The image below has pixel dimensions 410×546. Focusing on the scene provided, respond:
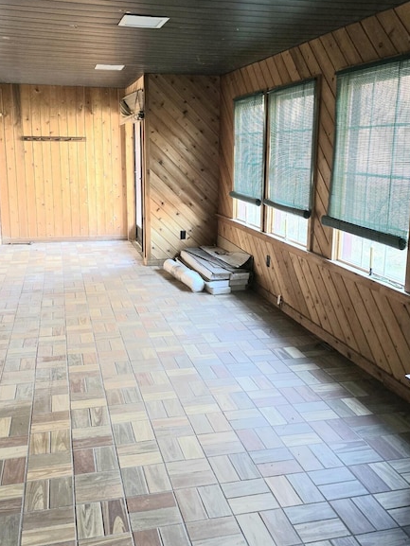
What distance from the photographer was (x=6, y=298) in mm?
4964

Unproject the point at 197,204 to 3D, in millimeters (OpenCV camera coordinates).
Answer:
(-98, -869, 6445)

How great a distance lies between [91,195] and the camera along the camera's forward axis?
777cm

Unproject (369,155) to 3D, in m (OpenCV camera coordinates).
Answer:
(1.08, -0.78, 3.36)

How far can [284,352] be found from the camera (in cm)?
388

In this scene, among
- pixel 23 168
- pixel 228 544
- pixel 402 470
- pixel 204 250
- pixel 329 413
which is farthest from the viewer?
pixel 23 168

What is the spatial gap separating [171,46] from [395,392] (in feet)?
10.7

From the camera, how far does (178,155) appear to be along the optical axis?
619 cm

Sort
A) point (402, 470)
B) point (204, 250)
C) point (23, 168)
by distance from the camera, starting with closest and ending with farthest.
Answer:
point (402, 470), point (204, 250), point (23, 168)

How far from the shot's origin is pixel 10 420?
2.85 meters

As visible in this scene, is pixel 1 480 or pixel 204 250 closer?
pixel 1 480

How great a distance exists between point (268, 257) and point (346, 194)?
1530 mm

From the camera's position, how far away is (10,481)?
2352mm

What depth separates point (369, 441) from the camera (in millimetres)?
2762

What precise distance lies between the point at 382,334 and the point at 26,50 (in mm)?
3806

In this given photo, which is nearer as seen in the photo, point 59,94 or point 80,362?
point 80,362

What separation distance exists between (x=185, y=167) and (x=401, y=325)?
376 cm

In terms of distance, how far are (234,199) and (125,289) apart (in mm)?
1674

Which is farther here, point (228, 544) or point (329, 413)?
point (329, 413)

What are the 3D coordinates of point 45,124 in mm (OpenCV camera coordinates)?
(-2347, -2194, 7343)

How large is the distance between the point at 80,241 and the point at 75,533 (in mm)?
6078

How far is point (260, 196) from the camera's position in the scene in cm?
513

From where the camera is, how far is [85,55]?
468cm
